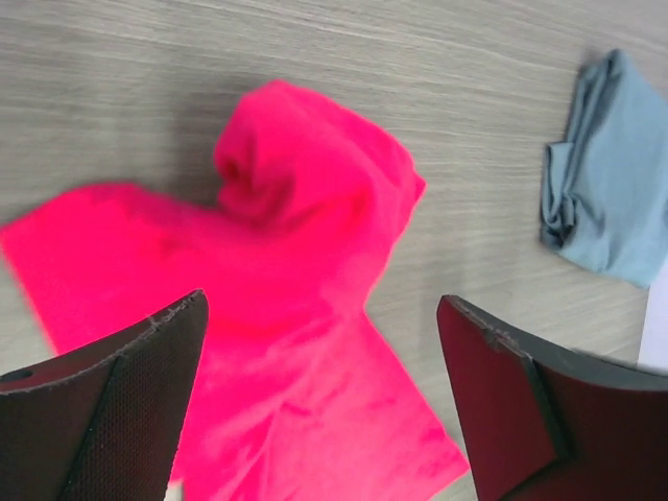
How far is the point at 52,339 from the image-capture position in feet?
0.741

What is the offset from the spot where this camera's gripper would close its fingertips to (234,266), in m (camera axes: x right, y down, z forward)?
(-0.056, -0.010, 0.091)

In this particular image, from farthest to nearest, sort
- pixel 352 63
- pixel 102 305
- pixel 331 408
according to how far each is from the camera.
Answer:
pixel 331 408, pixel 352 63, pixel 102 305

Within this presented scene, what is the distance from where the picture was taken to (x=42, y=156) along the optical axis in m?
0.212

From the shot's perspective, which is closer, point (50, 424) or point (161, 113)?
point (50, 424)

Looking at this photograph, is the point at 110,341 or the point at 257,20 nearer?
the point at 110,341

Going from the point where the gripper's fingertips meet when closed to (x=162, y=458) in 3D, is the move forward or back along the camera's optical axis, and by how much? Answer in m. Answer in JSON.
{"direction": "back", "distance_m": 0.042}

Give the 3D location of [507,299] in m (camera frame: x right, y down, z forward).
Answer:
(0.183, 0.049, 0.433)

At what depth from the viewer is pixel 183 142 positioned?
246 mm

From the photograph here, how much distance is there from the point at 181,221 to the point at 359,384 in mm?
199

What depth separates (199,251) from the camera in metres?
0.239

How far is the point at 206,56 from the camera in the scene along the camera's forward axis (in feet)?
0.804

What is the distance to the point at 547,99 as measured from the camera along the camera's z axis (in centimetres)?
41.4

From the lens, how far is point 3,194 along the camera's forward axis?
0.679 feet

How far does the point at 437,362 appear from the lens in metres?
0.393

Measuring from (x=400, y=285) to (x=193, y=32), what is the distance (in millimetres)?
239

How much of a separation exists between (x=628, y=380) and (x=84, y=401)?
0.095 meters

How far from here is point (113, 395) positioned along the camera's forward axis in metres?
0.083

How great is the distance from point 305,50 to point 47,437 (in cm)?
27.1

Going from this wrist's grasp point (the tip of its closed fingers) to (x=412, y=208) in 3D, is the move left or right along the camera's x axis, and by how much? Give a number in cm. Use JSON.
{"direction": "right", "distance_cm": 6.6}

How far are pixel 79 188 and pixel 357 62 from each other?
0.202 metres

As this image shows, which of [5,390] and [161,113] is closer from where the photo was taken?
[5,390]

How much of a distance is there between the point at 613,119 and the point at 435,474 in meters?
0.411

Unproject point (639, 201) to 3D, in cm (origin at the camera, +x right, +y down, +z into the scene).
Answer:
(35.5, -5.9, 47.2)

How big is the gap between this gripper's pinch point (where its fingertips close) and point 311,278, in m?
0.088

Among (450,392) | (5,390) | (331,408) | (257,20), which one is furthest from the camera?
(450,392)

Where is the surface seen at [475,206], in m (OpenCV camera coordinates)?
(0.132, -0.044, 0.385)
